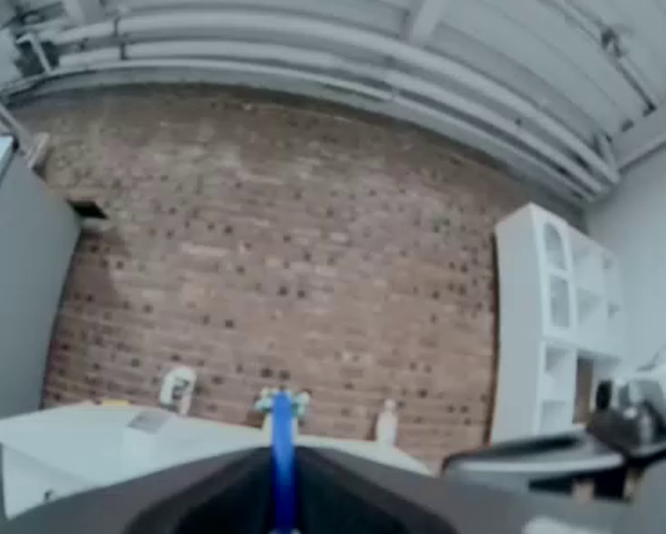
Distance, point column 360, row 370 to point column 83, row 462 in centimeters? ~99.6 centimeters
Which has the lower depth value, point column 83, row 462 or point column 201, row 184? point column 83, row 462
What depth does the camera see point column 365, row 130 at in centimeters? ~154.6 centimeters
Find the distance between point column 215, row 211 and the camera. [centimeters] ~114.6 centimeters
